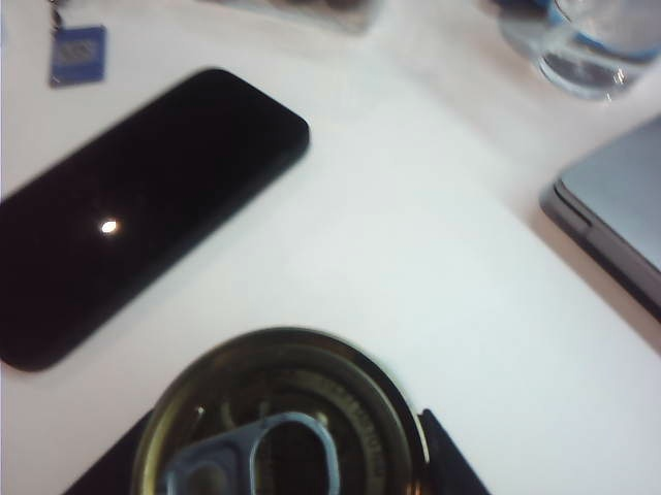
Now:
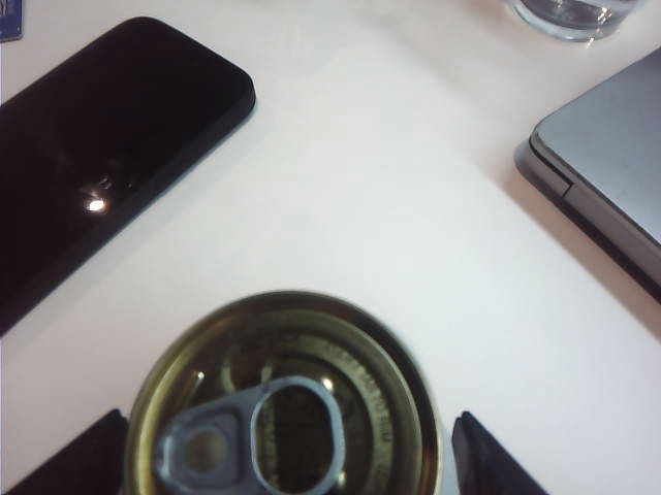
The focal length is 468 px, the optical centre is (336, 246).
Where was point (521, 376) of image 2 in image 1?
[546, 393]
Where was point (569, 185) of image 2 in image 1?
[589, 225]
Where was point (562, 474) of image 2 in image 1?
[583, 481]
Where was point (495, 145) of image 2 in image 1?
[521, 189]
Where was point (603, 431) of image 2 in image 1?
[620, 444]
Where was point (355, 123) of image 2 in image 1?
[397, 165]
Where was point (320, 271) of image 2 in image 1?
[366, 293]
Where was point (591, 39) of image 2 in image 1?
[608, 99]
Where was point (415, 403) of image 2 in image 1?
moved
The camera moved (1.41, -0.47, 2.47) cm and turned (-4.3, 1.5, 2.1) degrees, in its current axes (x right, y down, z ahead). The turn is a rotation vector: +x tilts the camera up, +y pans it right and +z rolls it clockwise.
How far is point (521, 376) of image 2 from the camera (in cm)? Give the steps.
In image 1: (546, 393)
Lens distortion: small
Corrected for the turn = (546, 393) rotated by (4.3, -1.5, -2.1) degrees = (532, 347)
Shift in y = 347 - 376 = -29 px
Pixels from centre = 347 - 246 = 101 px
Depth = (focal length * move down - pixels from centre * move ahead) / shift = (468 * (-0.47) - 101 * 2.47) / (-29) = (-219.96 - 249.47) / (-29) = -469.43 / (-29) = 16.2 cm
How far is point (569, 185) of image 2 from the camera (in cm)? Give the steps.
In image 1: (589, 225)
Lens distortion: small
Corrected for the turn = (589, 225) rotated by (4.3, -1.5, -2.1) degrees = (573, 181)
Shift in x = 573 - 569 = 4 px, too small to triangulate
Depth ≈ 17.6 cm
